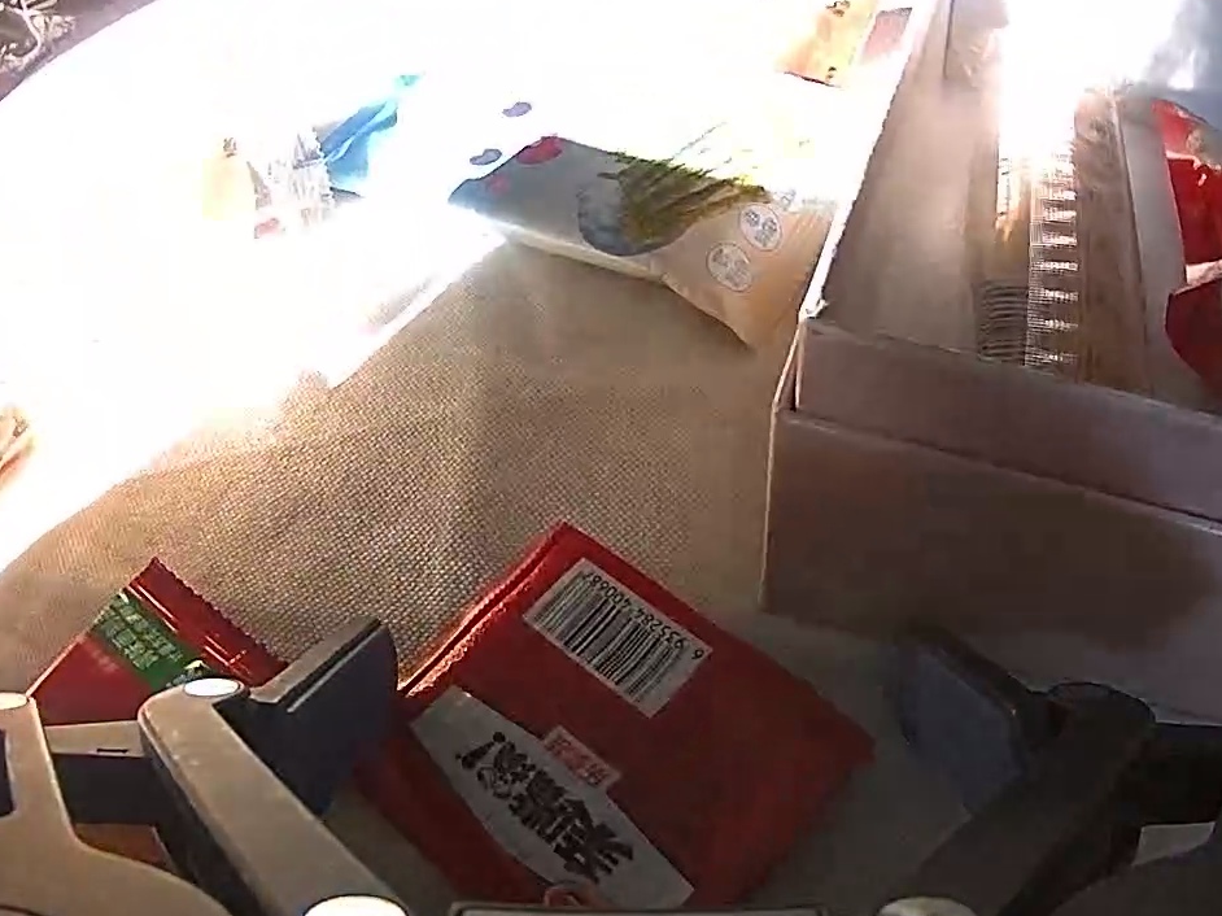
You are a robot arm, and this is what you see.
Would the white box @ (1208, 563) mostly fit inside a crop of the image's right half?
yes
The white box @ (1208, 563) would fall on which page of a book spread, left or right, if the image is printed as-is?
right
